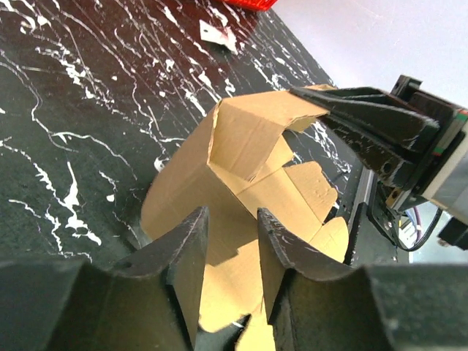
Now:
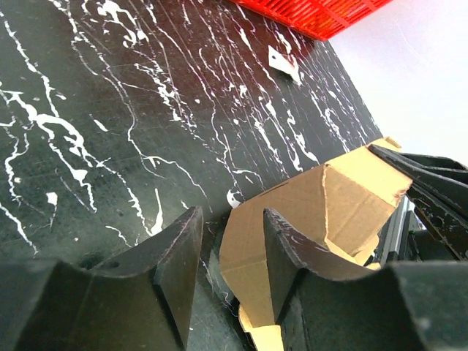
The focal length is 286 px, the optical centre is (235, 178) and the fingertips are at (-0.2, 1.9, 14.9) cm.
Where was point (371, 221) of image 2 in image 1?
[263, 144]
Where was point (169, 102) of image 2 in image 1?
[80, 82]
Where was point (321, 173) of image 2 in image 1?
[214, 110]
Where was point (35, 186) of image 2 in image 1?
out of view
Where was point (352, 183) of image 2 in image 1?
[244, 113]
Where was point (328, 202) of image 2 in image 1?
[225, 135]
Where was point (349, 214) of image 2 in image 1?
[244, 142]
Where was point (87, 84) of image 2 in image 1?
out of view
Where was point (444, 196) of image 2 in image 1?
[359, 119]
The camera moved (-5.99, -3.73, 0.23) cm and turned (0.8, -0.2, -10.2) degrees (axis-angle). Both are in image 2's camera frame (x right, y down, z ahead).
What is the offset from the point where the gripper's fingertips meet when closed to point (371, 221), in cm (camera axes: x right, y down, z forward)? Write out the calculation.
Same point in image 1: (263, 144)
Lens distortion: small
Corrected for the turn = (263, 144) rotated by (-0.8, 0.2, 10.2) degrees = (269, 154)
Shift in x = 269 − 371 = -102 px
Pixels from centre = 269 − 235 = 34 px
Depth = (focal length × move right − pixels from centre × move ahead) / shift = (286 × (-5.99) − 34 × 0.23) / (-102) = (-1713.14 − 7.82) / (-102) = -1720.96 / (-102) = 16.9 cm
Right of the camera ≈ 8.2 cm
Down from the camera ≈ 2.6 cm
From the fingertips = (right, down, depth) − fingertips = (8.2, 2.6, 16.9) − (-0.2, 1.9, 14.9) = (8.4, 0.7, 2.0) cm
Between the fingers? no
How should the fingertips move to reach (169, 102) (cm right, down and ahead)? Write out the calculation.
Same point in image 1: (80, 82)
Lens distortion: small
Corrected for the turn = (80, 82) rotated by (-0.8, 0.2, 10.2) degrees = (101, 61)
Shift in x = 101 − 169 = -68 px
Pixels from centre = 101 − 235 = -134 px
Depth = (focal length × move right − pixels from centre × move ahead) / shift = (286 × (-5.99) − (-134) × 0.23) / (-68) = (-1713.14 − (-30.82)) / (-68) = -1682.32 / (-68) = 24.7 cm
Right of the camera = (x − centre x) × depth / focal length = (169 − 235) × 24.7 / 286 = -5.7 cm
Down from the camera = (y − centre y) × depth / focal length = (102 − 178) × 24.7 / 286 = -6.6 cm
From the fingertips = (right, down, depth) − fingertips = (-5.7, -6.6, 24.7) − (-0.2, 1.9, 14.9) = (-5.5, -8.5, 9.8) cm
Between the fingers? no
